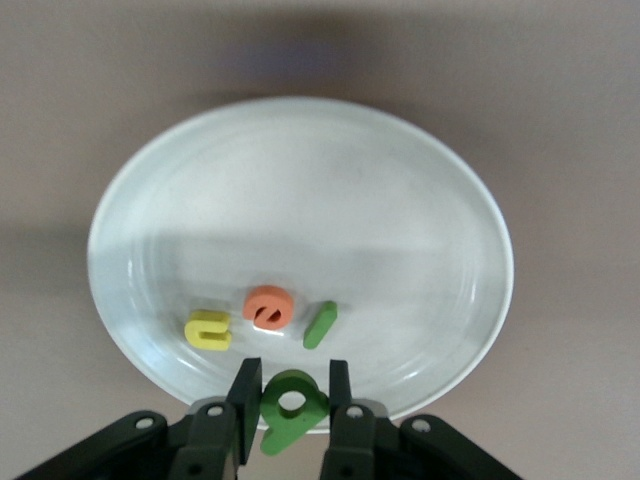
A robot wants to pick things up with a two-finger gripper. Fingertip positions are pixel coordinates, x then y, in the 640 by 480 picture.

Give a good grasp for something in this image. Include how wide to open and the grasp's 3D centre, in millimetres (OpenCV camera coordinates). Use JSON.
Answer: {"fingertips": [[224, 296], [311, 312]], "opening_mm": 48, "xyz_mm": [-29, 34, 210]}

